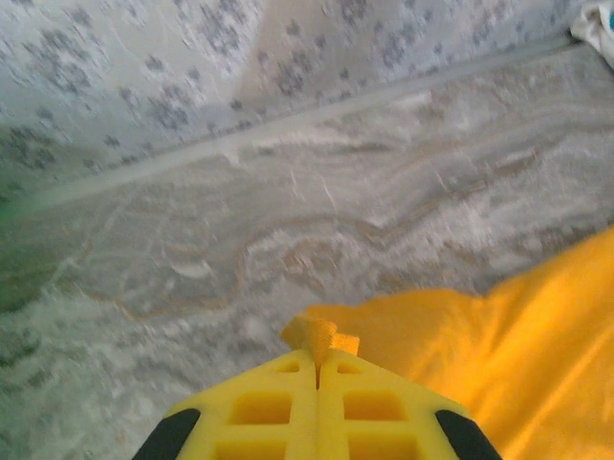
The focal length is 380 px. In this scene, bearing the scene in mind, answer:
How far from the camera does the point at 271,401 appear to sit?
70 mm

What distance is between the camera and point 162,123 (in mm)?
336

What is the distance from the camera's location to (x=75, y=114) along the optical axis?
0.29 metres

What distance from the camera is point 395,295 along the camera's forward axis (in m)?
0.30

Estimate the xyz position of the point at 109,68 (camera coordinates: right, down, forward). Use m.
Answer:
(-0.148, -0.119, 0.273)

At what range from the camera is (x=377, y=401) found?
6.9cm

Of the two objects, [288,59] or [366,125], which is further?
[366,125]

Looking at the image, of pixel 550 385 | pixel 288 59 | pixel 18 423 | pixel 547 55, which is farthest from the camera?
pixel 547 55

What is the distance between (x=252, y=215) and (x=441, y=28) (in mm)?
276

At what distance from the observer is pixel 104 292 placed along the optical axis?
287mm

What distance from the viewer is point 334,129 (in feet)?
1.21

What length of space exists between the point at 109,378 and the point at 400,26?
15.28 inches

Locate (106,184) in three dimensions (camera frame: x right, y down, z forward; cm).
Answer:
(-18.0, -4.1, 32.9)

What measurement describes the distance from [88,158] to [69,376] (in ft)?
0.61

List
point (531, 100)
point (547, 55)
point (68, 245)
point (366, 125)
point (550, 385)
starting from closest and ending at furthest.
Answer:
point (550, 385), point (68, 245), point (366, 125), point (531, 100), point (547, 55)

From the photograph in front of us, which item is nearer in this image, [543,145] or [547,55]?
[543,145]

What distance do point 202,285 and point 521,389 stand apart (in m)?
0.25

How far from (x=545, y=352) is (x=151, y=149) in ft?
1.23

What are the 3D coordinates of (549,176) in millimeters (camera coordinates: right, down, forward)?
(230, -52, 361)

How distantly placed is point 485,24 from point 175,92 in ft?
1.11

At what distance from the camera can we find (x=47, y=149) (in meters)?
0.31

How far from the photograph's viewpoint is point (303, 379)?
0.241ft

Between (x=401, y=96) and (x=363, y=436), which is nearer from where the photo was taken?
(x=363, y=436)
